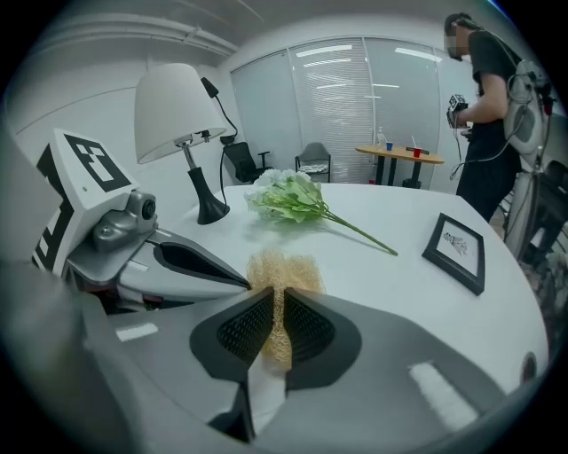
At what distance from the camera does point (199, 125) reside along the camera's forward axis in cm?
18.0

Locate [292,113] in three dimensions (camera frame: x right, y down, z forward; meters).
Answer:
(0.155, -1.651, 1.692)

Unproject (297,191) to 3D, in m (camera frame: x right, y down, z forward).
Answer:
(0.027, -0.054, 0.225)

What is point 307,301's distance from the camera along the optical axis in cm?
7.7

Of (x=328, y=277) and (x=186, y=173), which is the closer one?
(x=328, y=277)

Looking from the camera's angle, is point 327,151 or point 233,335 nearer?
point 233,335

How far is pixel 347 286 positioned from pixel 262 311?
106 mm

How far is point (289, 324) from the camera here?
90mm

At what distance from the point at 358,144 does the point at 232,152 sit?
75.61 inches

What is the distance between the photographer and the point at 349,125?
1.50m

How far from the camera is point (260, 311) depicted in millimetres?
82

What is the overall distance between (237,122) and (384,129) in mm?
2341

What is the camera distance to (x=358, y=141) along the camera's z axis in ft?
5.15

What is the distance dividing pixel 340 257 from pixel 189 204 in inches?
81.93

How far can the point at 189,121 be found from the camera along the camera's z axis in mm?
168

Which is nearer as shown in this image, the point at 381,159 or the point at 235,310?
the point at 235,310

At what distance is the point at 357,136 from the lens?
1540 millimetres
